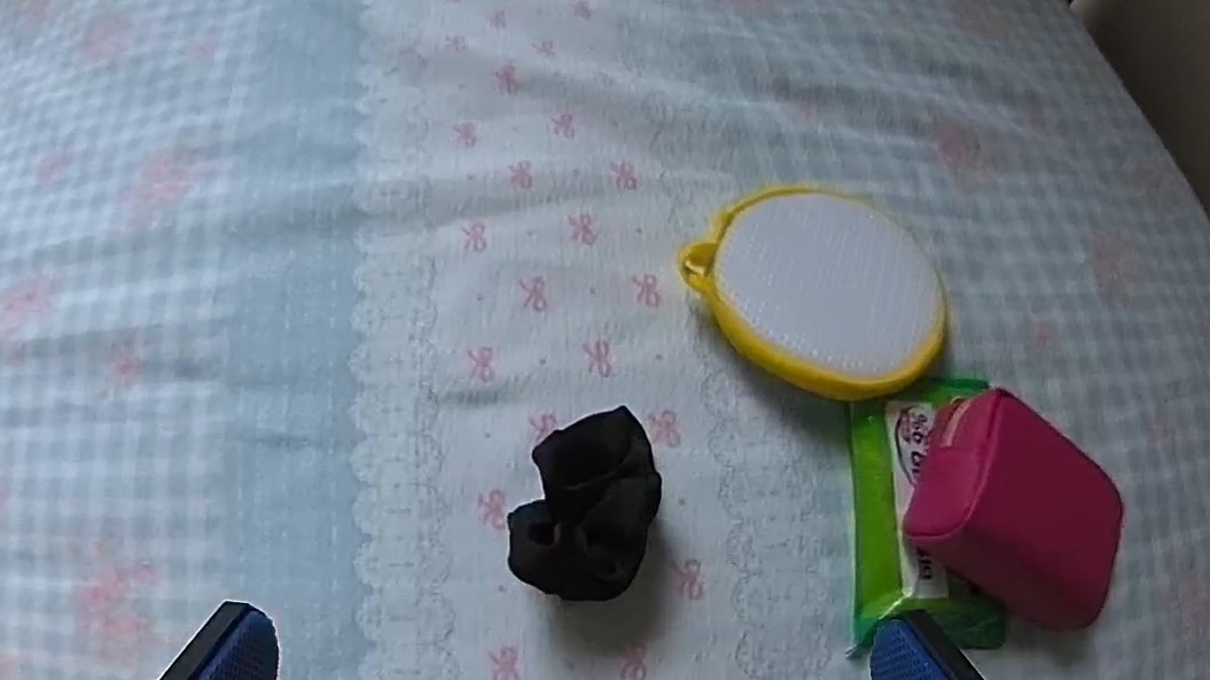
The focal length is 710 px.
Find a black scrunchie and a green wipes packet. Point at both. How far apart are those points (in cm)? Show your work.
Black scrunchie: pixel (574, 544), depth: about 23.5 cm
Green wipes packet: pixel (892, 430), depth: about 27.1 cm
Offset in the image plane: about 13.5 cm
Depth offset = 27.1 - 23.5 = 3.6 cm
Straight-line distance = sqrt(offset in the image plane^2 + depth offset^2) = sqrt(13.5^2 + 3.6^2) = 14.0 cm
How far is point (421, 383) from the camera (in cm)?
29.2
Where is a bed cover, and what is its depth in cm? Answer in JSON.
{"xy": [204, 259], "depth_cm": 30.6}
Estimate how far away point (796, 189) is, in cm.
31.1
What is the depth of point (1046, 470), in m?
0.230
